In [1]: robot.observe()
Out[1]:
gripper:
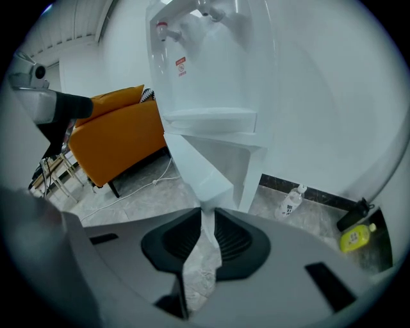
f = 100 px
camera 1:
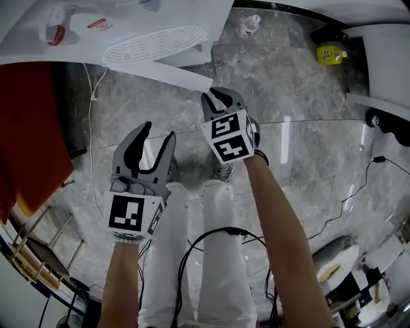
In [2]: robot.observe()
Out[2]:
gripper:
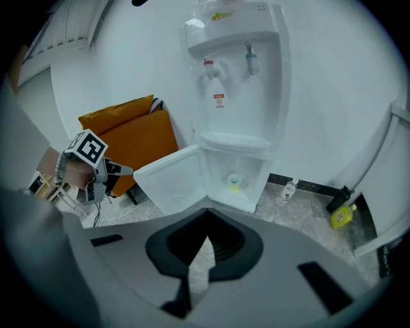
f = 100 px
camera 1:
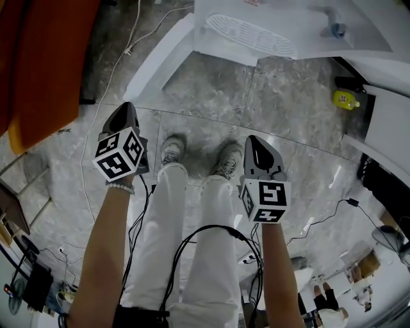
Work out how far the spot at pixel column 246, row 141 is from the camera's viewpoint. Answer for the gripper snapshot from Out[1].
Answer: The depth is 0.162 meters.
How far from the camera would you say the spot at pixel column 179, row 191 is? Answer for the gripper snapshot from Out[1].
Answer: Roughly 0.584 meters.
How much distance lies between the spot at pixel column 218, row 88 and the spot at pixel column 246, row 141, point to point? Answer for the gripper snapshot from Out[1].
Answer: Straight line: 0.116 meters.
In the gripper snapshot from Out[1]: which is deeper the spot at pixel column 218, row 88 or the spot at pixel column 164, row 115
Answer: The more distant is the spot at pixel column 164, row 115.
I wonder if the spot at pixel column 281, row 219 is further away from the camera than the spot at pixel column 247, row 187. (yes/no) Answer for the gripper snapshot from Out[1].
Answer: Yes.
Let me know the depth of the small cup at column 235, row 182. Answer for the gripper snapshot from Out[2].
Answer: That's 0.535 meters.
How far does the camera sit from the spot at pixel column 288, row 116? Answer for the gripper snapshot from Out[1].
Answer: It's about 0.296 meters away.
